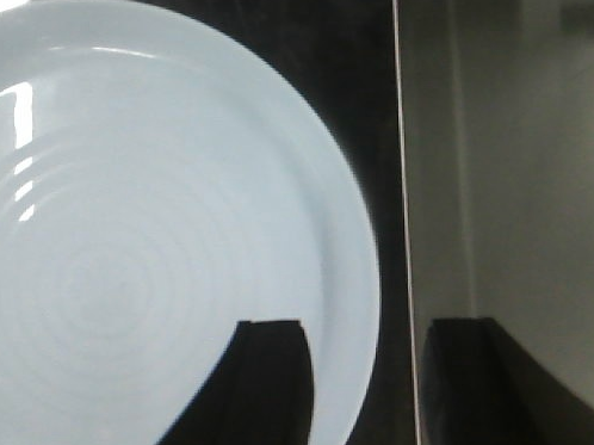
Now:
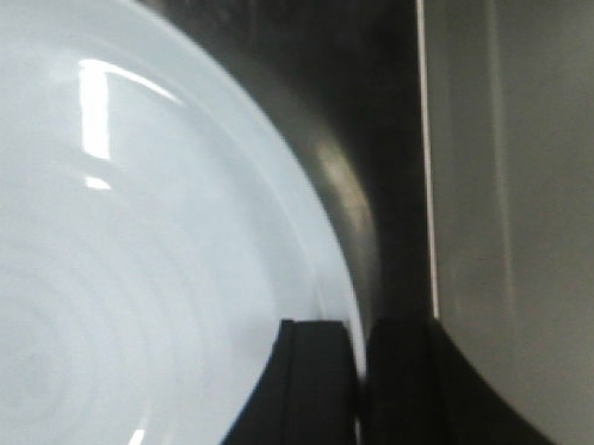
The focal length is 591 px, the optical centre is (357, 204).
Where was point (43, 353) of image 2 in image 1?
[120, 244]
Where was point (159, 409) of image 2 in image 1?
[205, 285]
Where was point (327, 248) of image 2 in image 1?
[333, 157]
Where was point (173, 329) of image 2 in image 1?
[218, 226]
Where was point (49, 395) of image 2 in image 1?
[122, 275]
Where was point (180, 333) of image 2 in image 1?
[223, 228]
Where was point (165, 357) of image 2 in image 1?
[211, 246]
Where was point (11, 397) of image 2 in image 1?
[92, 278]
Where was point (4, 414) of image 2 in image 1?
[85, 291]
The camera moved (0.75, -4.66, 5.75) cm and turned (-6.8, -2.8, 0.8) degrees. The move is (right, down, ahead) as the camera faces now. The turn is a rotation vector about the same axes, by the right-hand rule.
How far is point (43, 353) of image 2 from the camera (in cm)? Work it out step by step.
Match in image 1: (120, 244)
Lens distortion: small
With the camera's turn undone = (120, 244) rotated by (6.8, 2.8, -0.8) degrees = (153, 177)
Shift in y = 177 − 353 = -176 px
Pixels from centre = 177 − 204 = -27 px
Depth = (focal length × move down − pixels from centre × move ahead) ÷ shift = (591 × (-4.66) − (-27) × 5.75) ÷ (-176) = (-2754.06 − (-155.25)) ÷ (-176) = -2598.81 ÷ (-176) = 14.8 cm
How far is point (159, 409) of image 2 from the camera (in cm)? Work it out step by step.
Match in image 1: (205, 285)
Lens distortion: small
With the camera's turn undone = (205, 285) rotated by (6.8, 2.8, -0.8) degrees = (237, 216)
Shift in y = 216 − 409 = -193 px
Pixels from centre = 216 − 204 = 12 px
Depth = (focal length × move down − pixels from centre × move ahead) ÷ shift = (591 × (-4.66) − 12 × 5.75) ÷ (-193) = (-2754.06 − 69) ÷ (-193) = -2823.06 ÷ (-193) = 14.6 cm
